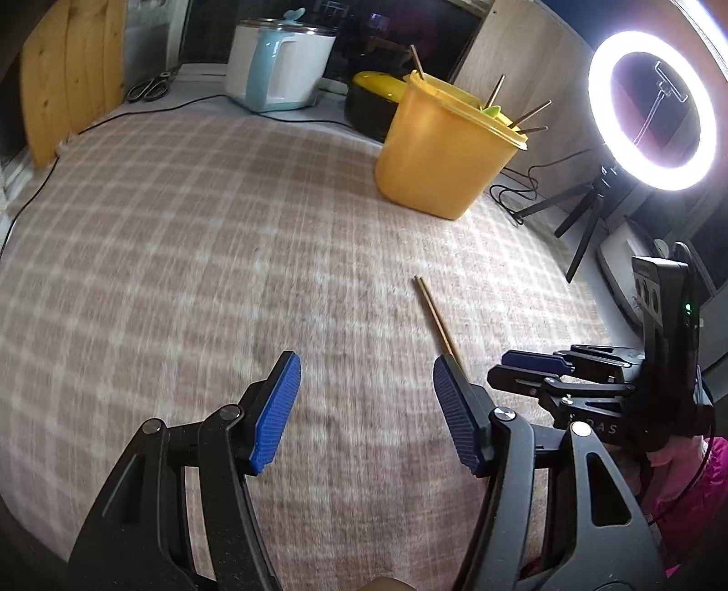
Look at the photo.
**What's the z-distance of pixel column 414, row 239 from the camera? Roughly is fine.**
29cm.

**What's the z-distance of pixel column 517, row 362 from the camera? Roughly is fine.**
19cm.

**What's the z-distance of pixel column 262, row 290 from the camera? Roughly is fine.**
20cm.

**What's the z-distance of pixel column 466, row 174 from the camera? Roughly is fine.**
28cm.

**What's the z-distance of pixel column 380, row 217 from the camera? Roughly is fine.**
29cm.

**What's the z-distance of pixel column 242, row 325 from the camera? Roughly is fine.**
18cm.

